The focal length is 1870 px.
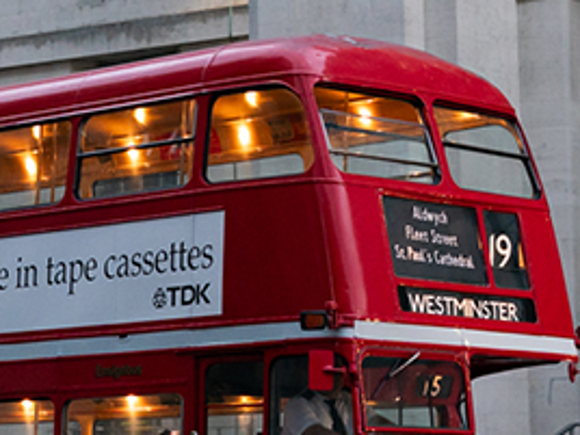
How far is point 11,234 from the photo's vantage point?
1258 centimetres

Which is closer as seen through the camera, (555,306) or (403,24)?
(555,306)

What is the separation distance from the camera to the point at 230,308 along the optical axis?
444 inches

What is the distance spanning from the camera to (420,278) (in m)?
11.2

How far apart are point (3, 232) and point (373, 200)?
2.88 m

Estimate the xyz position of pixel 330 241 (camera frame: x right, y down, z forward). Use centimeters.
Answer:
(23, 14, 1081)

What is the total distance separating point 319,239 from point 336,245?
0.12 metres

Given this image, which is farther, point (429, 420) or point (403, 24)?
point (403, 24)

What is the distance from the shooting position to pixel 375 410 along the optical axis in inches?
422

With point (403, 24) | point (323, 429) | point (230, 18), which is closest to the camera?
point (323, 429)

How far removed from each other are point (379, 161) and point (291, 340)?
4.11ft

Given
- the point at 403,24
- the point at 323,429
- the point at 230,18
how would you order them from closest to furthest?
1. the point at 323,429
2. the point at 403,24
3. the point at 230,18

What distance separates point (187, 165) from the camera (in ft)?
38.5

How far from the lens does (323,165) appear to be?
10979 mm

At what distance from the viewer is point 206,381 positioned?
11.3 m

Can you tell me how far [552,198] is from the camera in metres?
24.9

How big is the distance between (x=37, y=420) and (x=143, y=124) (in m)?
2.09

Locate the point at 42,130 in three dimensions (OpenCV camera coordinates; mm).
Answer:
(-1669, -582, 12623)

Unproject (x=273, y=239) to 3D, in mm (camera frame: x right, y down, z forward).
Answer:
(-97, 129, 11118)

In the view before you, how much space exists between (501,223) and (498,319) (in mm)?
654

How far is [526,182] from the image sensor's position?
12172 millimetres

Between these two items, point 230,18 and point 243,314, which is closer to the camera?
point 243,314

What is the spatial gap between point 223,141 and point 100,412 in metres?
1.93
